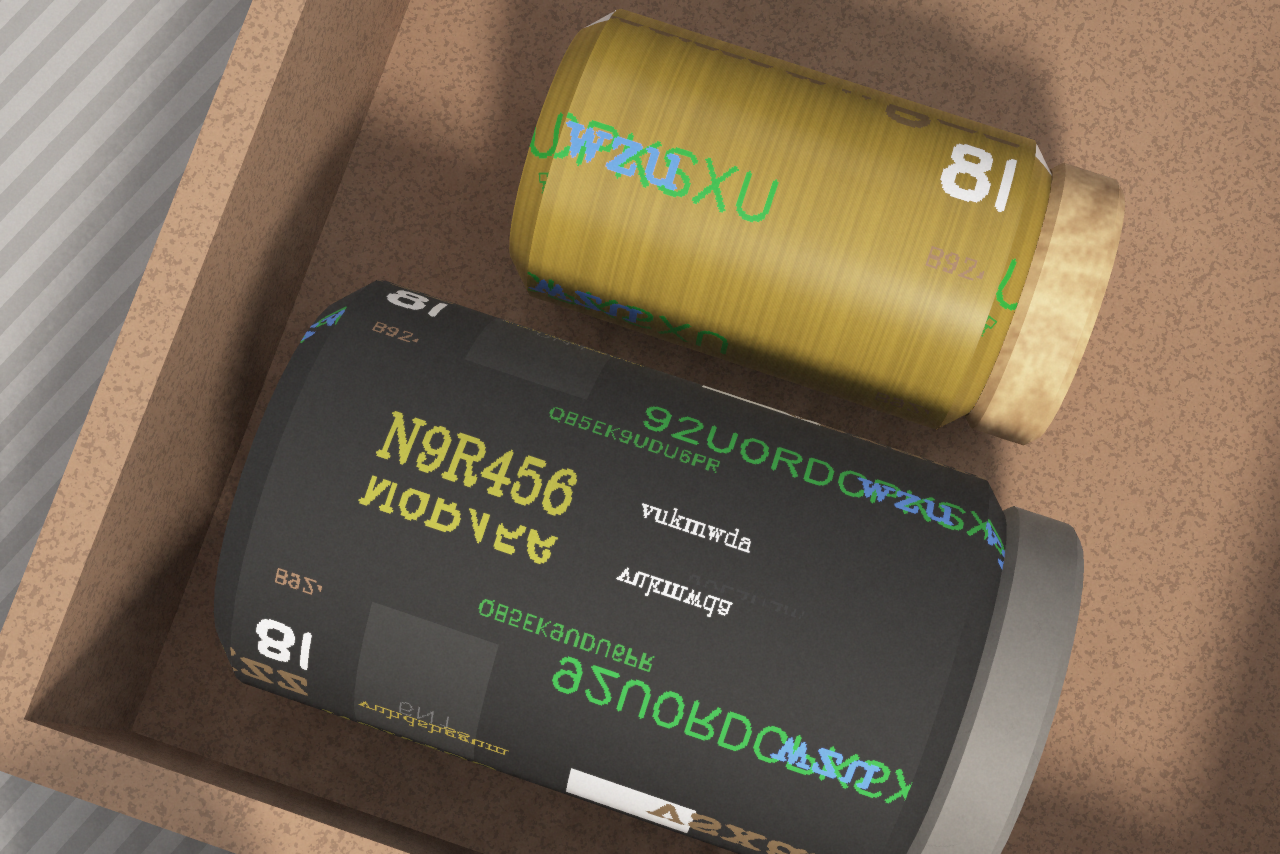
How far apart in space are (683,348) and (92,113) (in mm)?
146

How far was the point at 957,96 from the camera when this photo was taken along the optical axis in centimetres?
43.4

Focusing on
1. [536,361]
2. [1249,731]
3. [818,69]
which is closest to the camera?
[536,361]

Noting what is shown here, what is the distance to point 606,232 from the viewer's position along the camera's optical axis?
0.371 m

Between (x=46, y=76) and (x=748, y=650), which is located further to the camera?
(x=46, y=76)

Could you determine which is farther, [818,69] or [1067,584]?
[818,69]

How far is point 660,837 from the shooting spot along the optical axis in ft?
1.322

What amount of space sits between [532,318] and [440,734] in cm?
11.0

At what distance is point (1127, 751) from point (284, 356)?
202mm

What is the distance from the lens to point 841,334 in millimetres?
371

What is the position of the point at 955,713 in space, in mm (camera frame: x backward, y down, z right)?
(-330, 49, 54)

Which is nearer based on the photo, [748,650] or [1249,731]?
[748,650]

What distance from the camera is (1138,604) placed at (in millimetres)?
412

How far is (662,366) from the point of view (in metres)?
0.422

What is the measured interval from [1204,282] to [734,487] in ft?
0.480

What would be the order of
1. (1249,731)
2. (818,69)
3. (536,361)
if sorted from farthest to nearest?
(818,69), (1249,731), (536,361)

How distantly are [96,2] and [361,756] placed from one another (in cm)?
18.4

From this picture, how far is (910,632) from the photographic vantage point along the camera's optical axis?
329mm

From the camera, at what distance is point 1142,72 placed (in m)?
0.435

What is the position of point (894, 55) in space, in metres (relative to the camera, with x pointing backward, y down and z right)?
(-0.435, -0.085, 0.058)

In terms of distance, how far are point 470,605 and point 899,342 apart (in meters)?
0.100

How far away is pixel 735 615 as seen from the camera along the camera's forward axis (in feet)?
1.079

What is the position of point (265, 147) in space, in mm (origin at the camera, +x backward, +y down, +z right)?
(-366, -54, -72)
